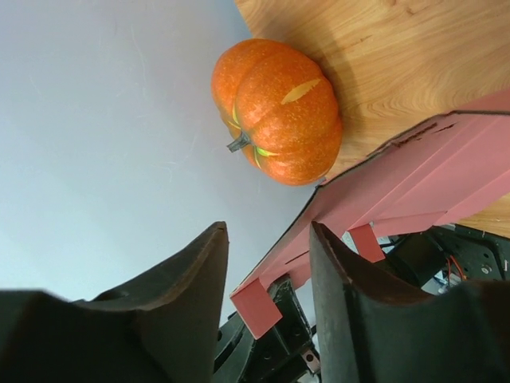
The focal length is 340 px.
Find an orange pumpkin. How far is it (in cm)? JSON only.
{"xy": [275, 100], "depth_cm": 41.7}
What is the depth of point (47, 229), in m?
0.58
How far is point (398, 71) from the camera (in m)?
0.36
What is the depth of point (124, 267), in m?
0.64
